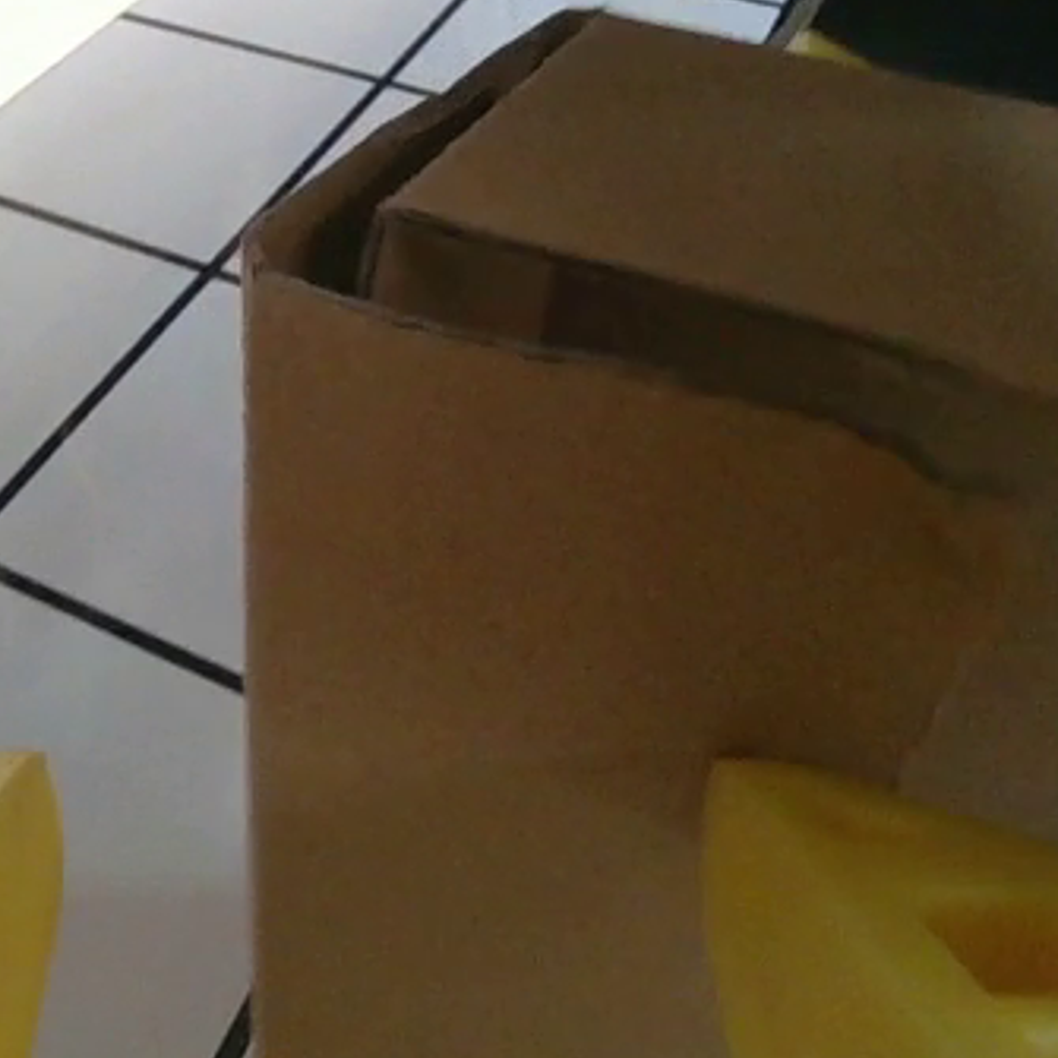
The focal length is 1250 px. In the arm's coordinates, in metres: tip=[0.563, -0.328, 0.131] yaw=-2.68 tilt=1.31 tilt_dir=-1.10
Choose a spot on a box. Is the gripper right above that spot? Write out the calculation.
Box: pixel (727, 399)
Spot straight below the gripper: (379, 821)
Offset right in the image ≈ 0.021 m
Offset up in the image ≈ 0.004 m
Image right, in the arm's axes = (cos(yaw), sin(yaw)) = (cos(-2.68), sin(-2.68)) = (-0.895, -0.445)
Image up, in the arm's axes = (-sin(yaw), cos(yaw)) = (0.445, -0.895)
Move = offset right · image right + offset up · image up = 0.021 · (-0.895, -0.445) + 0.004 · (0.445, -0.895) = (-0.017, -0.013) m
Goal = tip + move = (0.563, -0.328) + (-0.017, -0.013) = (0.546, -0.341) m
Length of the move = √((-0.017)² + (-0.013)²) = 0.021 m
Lined up (within 0.02 m)? 0.021 ≥ 0.02, so no
